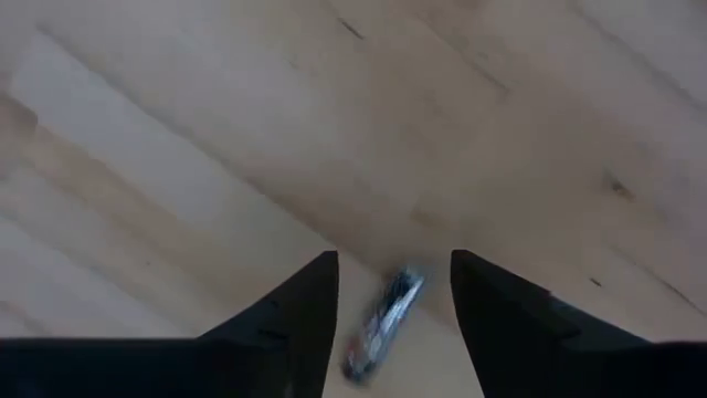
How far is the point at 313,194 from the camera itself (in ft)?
0.360

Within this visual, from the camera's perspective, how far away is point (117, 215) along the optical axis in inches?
4.55

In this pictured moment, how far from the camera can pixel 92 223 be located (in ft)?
0.383

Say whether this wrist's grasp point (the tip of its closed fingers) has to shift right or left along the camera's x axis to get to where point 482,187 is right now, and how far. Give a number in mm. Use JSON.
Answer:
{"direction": "right", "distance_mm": 26}

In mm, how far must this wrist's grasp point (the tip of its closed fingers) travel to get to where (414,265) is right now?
8

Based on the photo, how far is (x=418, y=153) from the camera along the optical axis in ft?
0.345

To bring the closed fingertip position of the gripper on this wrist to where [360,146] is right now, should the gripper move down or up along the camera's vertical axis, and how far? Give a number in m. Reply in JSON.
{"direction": "up", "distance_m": 0.035}

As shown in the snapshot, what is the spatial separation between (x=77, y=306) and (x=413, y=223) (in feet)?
0.389

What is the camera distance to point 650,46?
0.095m

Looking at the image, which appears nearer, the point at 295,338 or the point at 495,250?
the point at 295,338

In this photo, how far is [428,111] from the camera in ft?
0.337

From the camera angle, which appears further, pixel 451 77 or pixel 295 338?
pixel 451 77

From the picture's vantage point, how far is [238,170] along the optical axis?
11.0cm

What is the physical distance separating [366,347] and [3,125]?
135 millimetres

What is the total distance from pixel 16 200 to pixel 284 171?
9.1 cm

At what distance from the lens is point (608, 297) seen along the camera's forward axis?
110mm

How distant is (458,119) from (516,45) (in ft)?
0.081

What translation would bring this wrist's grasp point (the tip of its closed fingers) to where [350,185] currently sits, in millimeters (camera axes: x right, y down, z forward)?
(-12, -23, -1)

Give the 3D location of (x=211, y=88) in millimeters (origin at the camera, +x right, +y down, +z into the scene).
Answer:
(-43, -33, 106)

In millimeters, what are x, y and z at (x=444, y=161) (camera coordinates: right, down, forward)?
(26, -12, 105)

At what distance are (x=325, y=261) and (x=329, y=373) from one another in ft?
0.163

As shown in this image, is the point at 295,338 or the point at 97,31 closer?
the point at 295,338

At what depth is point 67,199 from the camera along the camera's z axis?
116 millimetres

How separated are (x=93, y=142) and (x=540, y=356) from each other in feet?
0.434

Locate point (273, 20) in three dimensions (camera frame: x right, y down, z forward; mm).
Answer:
(-23, -51, 101)
